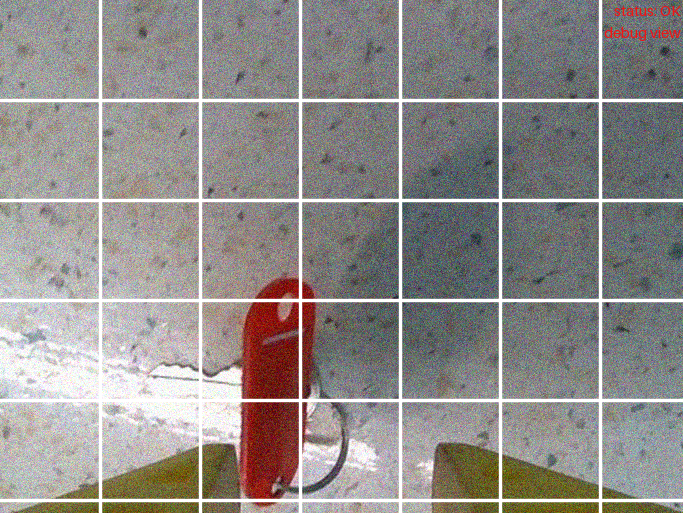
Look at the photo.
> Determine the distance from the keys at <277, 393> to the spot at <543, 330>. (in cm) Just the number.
6.3
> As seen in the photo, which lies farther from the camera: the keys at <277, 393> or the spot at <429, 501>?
spot at <429, 501>
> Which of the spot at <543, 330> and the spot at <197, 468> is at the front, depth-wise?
spot at <197, 468>
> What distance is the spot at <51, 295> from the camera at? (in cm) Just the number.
13.0
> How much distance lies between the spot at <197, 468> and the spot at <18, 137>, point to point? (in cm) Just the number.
8.5
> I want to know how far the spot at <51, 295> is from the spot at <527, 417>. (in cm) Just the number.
11.4
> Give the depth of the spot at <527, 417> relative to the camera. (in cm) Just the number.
14.1
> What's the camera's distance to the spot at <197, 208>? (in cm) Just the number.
12.8
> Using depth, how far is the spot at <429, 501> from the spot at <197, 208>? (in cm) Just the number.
8.9
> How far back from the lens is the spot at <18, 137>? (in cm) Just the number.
12.4
